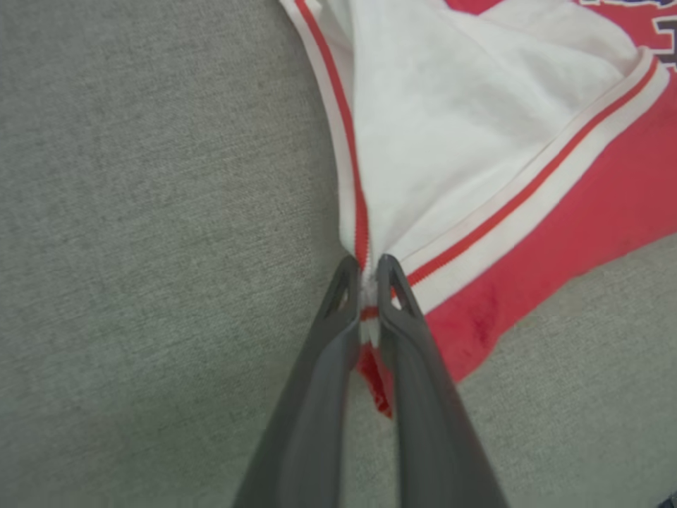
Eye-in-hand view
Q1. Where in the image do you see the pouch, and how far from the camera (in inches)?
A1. This photo doesn't show any pouch.

Q2. What's the camera depth reading for the garment near (469, 141)?
A2. Depth: 4.9 inches.

